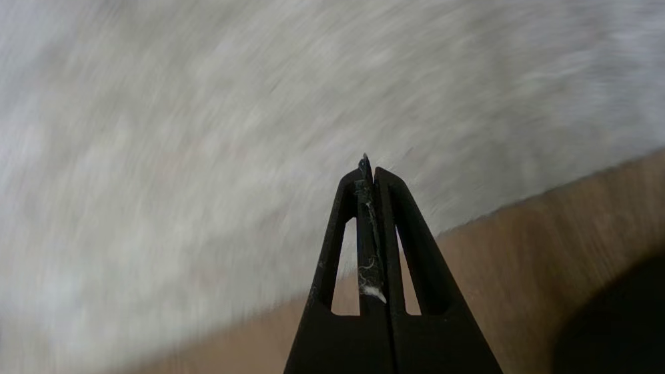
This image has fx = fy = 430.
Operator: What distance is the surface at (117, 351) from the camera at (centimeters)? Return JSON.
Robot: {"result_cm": 62.6}
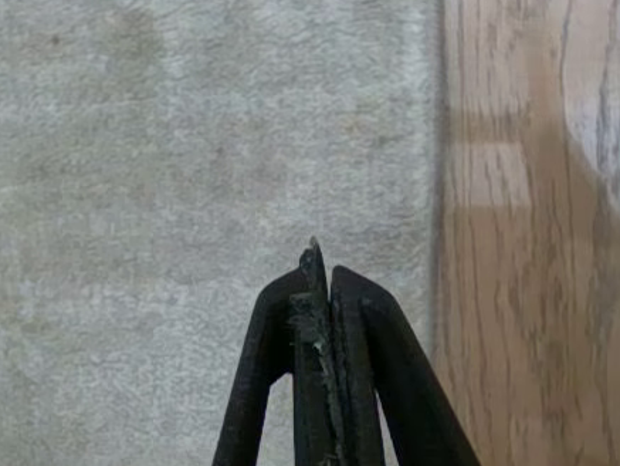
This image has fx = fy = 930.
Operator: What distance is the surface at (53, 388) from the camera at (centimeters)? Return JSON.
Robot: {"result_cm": 54.8}
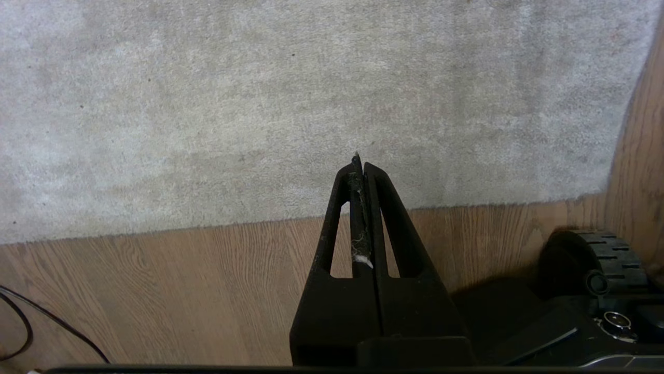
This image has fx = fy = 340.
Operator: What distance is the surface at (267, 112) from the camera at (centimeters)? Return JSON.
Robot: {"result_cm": 46.3}
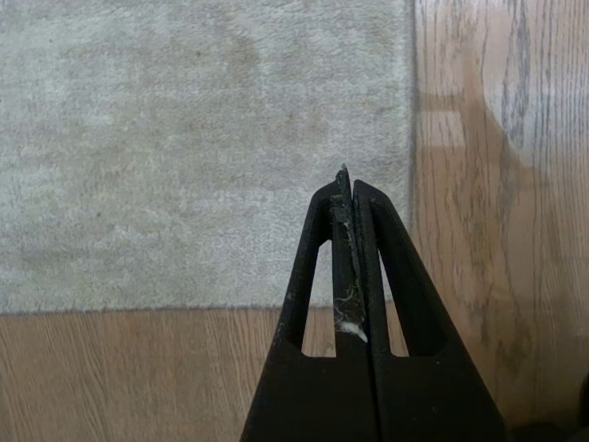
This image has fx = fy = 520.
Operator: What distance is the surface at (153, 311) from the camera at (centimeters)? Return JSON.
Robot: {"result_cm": 59.2}
